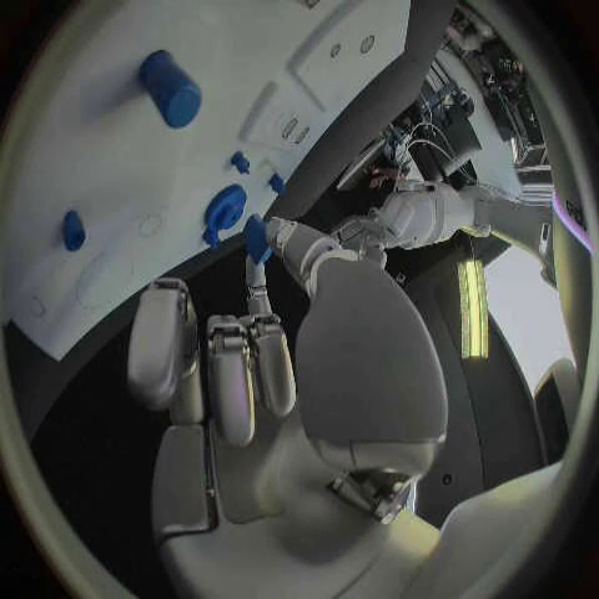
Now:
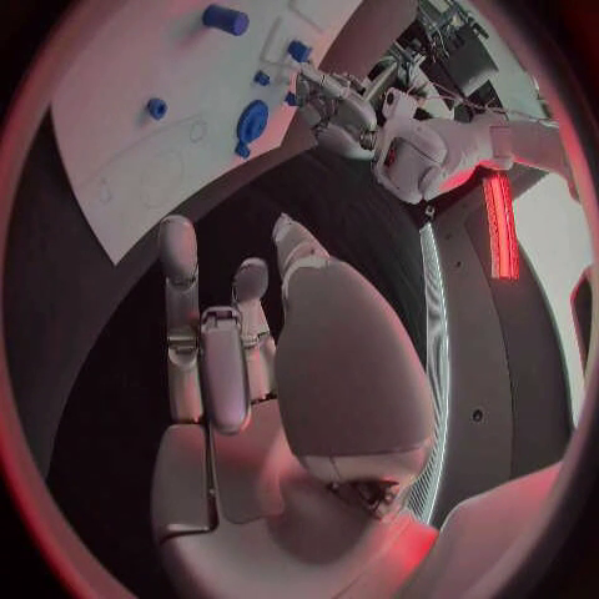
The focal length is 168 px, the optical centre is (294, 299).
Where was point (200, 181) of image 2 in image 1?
[157, 270]
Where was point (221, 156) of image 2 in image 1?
[184, 243]
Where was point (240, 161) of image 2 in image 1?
[207, 247]
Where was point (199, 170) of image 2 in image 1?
[155, 261]
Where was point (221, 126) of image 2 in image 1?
[184, 214]
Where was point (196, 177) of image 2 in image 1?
[152, 268]
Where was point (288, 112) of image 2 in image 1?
[272, 191]
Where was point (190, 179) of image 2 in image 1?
[143, 271]
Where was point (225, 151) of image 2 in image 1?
[189, 238]
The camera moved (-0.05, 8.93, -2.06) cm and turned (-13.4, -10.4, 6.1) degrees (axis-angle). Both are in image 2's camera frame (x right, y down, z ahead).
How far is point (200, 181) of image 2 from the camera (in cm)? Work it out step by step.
Same point in image 1: (157, 270)
Lens distortion: too large to triangulate
Estimated depth: about 20.7 cm
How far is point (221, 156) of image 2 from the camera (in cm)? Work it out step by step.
Same point in image 1: (184, 243)
Lens distortion: too large to triangulate
Estimated depth: about 21.0 cm
